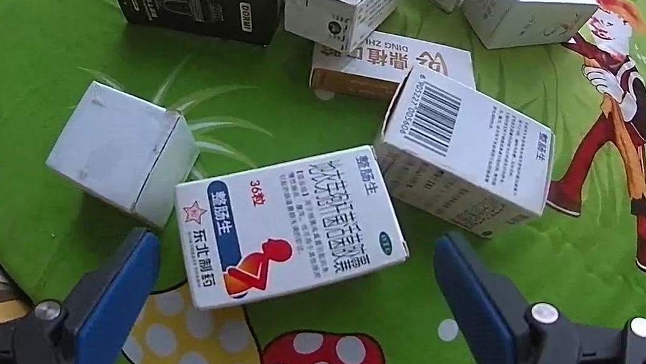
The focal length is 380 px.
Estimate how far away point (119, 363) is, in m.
0.120
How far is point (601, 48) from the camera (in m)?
0.216
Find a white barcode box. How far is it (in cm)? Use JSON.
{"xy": [459, 156], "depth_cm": 12.5}
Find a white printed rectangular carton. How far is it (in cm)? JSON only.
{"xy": [297, 226], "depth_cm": 11.2}
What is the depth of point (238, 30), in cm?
17.9
